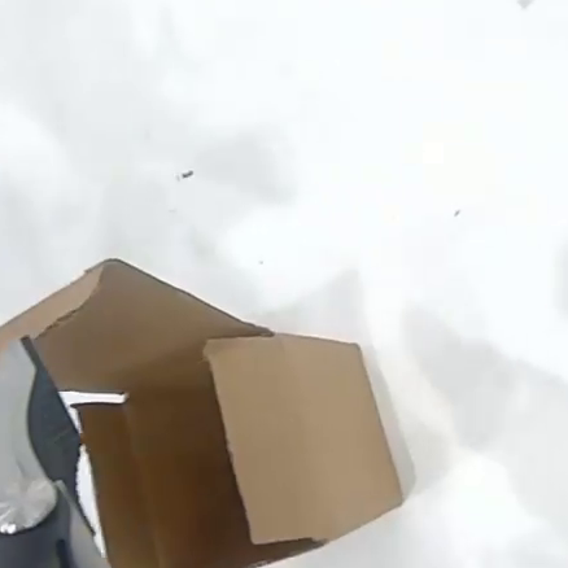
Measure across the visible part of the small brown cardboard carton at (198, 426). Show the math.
Real span ≈ 12.2 cm
Edges: (49, 296), (328, 540)
Apparent span = √((328 - 49)² + (540 - 296)²) = 371 px
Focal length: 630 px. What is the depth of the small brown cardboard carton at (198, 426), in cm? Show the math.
Distance = focal length · real span / apparent span = 630 · 12.2 / 371 = 20.7 cm
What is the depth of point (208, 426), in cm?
27.6
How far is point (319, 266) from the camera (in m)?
0.324
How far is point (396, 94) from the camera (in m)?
0.316
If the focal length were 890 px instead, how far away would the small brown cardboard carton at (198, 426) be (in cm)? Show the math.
Distance = focal length · real span / apparent span = 890 · 12.2 / 371 = 29.3 cm
